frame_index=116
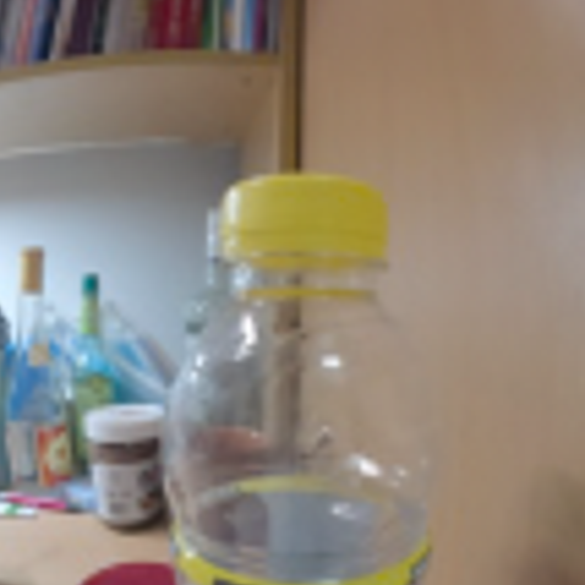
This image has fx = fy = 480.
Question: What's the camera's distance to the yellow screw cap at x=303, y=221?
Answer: about 0.089 m

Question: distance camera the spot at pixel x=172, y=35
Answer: about 0.495 m

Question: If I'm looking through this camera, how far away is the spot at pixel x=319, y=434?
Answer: about 0.076 m

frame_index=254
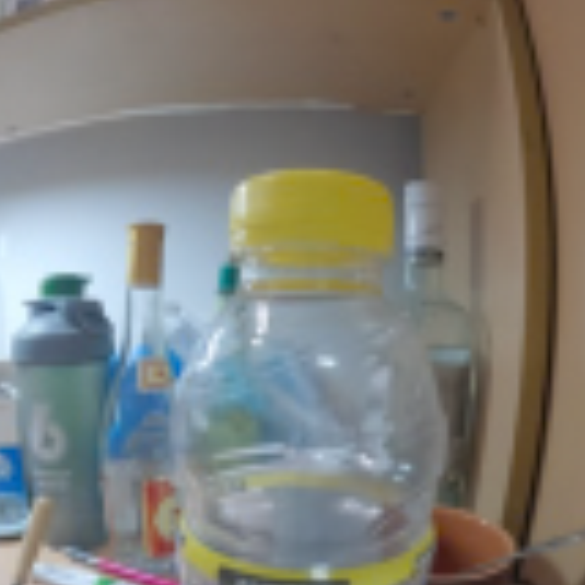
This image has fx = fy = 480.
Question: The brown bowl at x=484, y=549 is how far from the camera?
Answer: about 0.248 m

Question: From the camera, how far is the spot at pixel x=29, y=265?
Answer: about 0.669 m

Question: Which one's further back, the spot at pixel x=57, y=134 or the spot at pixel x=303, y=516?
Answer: the spot at pixel x=57, y=134

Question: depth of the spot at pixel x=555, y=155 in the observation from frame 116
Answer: about 0.147 m

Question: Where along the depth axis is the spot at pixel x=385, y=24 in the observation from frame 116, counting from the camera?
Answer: about 0.280 m

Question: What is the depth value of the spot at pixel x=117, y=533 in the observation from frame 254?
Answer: about 0.342 m

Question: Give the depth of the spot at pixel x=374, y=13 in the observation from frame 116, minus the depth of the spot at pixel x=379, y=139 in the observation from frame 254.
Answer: -0.358 m

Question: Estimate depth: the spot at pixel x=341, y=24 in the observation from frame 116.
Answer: about 0.360 m

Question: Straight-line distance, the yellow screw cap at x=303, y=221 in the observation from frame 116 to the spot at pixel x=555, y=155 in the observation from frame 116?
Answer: about 0.114 m

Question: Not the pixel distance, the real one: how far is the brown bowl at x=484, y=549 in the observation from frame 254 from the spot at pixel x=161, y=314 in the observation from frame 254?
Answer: about 0.294 m

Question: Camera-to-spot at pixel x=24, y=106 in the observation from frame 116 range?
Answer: about 0.477 m

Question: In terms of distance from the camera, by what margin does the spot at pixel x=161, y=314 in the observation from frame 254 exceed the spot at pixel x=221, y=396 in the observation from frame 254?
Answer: about 0.294 m

